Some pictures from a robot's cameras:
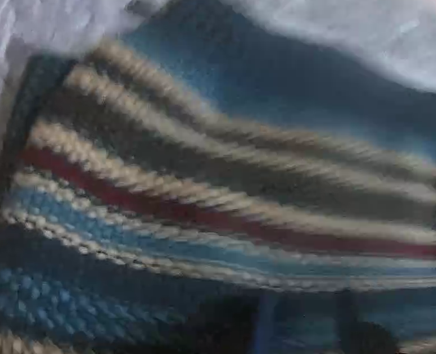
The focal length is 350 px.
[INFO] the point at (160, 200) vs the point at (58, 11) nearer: The point at (160, 200).
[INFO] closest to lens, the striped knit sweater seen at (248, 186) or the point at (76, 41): The striped knit sweater seen at (248, 186).
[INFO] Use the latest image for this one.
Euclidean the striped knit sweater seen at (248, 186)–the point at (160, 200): 0.039 meters.
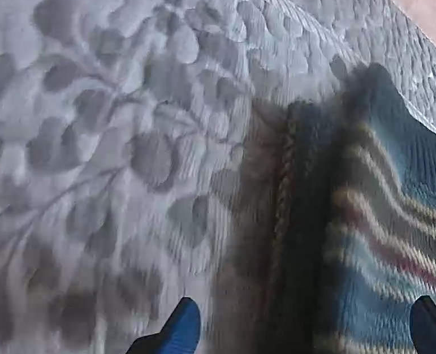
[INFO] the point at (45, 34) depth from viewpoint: 0.135 meters.
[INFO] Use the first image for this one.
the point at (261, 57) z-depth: 0.191 meters.
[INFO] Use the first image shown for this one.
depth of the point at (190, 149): 0.148 meters.
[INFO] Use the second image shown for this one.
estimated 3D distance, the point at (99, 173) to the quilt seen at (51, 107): 0.035 meters.
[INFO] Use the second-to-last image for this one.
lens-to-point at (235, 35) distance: 0.193 meters.
